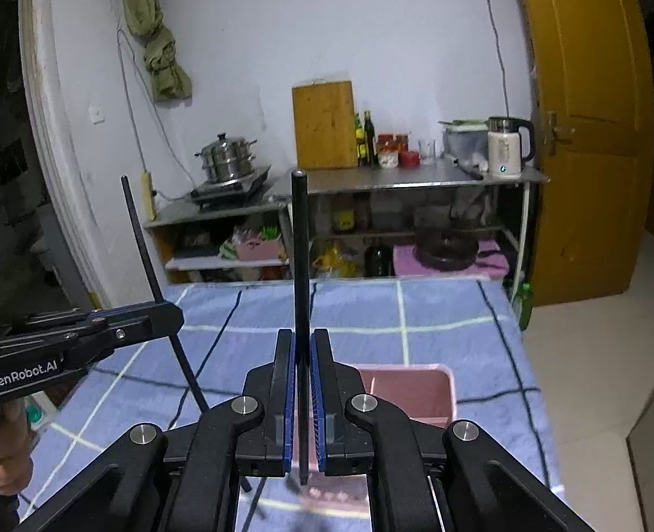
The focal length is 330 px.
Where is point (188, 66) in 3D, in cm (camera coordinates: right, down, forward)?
(-75.2, -112.0, 145.7)

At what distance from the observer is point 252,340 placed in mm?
553

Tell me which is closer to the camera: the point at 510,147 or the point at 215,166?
the point at 510,147

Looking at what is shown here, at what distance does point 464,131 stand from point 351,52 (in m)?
0.672

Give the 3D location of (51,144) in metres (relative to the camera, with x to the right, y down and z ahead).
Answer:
(-1.113, -0.498, 0.907)

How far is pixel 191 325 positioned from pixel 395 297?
40.3cm

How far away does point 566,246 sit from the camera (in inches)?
51.01

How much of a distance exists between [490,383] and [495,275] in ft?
3.490

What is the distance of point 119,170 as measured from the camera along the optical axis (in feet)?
4.014

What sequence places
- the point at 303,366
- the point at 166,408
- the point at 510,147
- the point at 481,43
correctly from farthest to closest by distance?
1. the point at 481,43
2. the point at 510,147
3. the point at 166,408
4. the point at 303,366

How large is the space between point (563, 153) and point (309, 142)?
1.238 metres

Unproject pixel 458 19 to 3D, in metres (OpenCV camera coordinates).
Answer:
(0.687, -1.204, 1.180)

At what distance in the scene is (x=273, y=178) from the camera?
1.649 meters

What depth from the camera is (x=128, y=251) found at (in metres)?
1.316

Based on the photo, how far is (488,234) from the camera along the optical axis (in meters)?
1.522

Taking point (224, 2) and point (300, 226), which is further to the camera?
point (224, 2)

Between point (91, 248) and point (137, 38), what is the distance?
3.761 feet

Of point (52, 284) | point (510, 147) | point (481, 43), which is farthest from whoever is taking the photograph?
point (52, 284)

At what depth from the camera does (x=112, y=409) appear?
41.7cm

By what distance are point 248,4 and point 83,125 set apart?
104.2 cm

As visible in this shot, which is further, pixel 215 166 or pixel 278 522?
pixel 215 166

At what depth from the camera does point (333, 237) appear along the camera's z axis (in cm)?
167.7

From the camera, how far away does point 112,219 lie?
3.965ft
